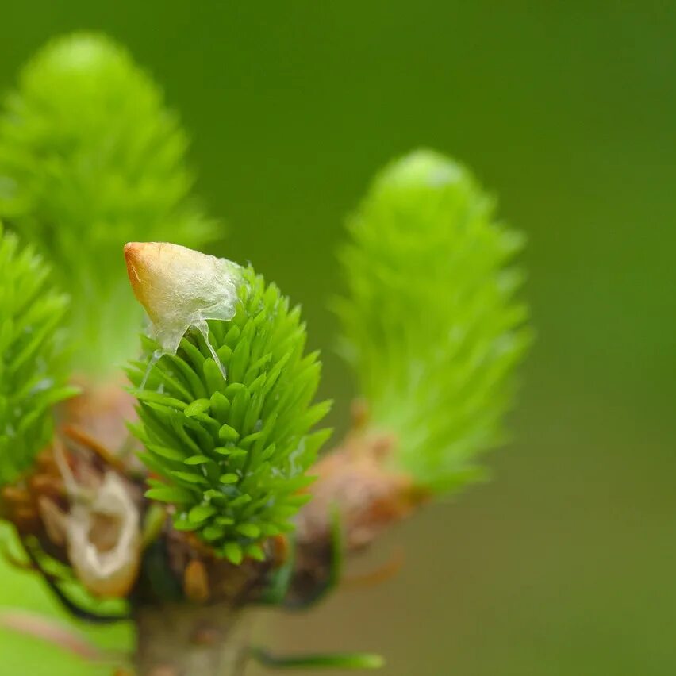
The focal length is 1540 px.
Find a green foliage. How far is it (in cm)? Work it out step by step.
Pixel: (433, 315)
Edge pixels: (421, 150), (445, 488)
Span in the image = sqrt((445 - 421)^2 + (488 - 150)^2) = 339 px
Real span: about 2.5 cm
Depth = focal length * real span / span in the image = 1540 * 2.5 / 339 = 11.4 cm
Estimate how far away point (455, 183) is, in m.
0.114
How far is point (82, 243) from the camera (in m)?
0.112
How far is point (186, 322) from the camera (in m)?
0.087
